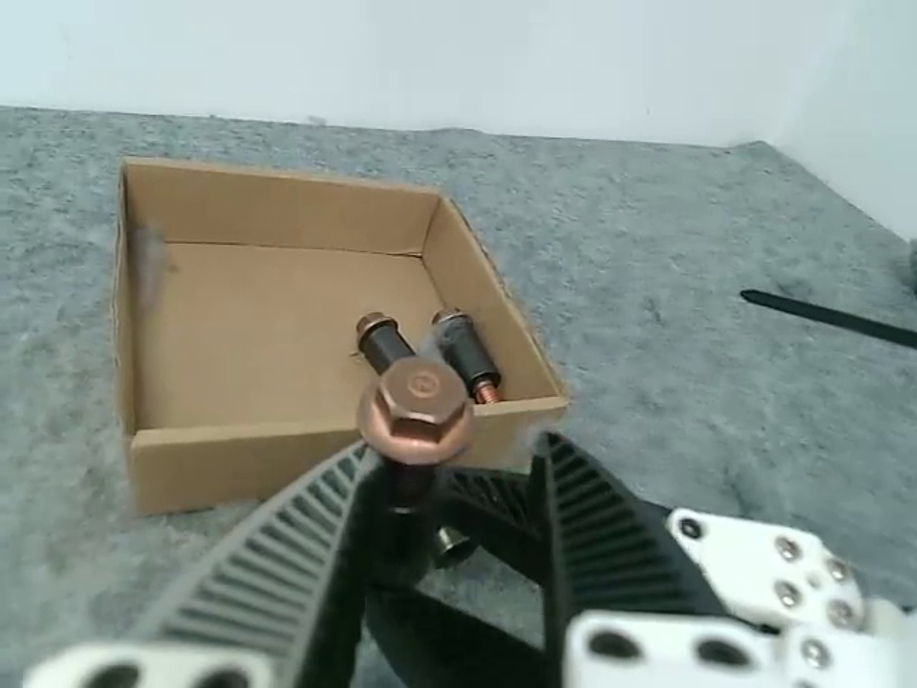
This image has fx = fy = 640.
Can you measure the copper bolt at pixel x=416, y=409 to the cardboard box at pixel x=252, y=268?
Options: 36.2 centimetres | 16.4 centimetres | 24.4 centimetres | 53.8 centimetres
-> 24.4 centimetres
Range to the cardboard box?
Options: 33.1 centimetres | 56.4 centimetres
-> 33.1 centimetres
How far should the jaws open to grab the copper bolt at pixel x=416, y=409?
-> 2.1 centimetres
